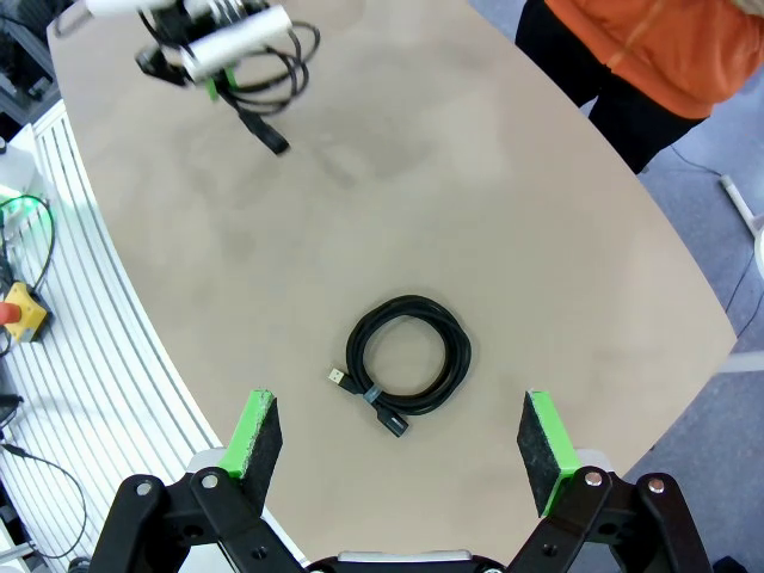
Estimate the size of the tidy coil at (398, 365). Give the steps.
Real size: about 12.0 cm
Edge pixels: (368, 401), (446, 310)
Apparent size = sqrt((446 - 368)^2 + (401 - 310)^2) = 120 px
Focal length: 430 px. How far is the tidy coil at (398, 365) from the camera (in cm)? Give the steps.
Distance from the camera = focal length * real size / apparent size = 430 * 12.0 / 120 = 43.0 cm
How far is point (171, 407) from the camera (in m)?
0.582
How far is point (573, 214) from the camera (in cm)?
47.8
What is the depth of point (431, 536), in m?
0.415
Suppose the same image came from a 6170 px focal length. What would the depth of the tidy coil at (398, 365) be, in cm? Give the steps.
Distance from the camera = focal length * real size / apparent size = 6170 * 12.0 / 120 = 617.0 cm
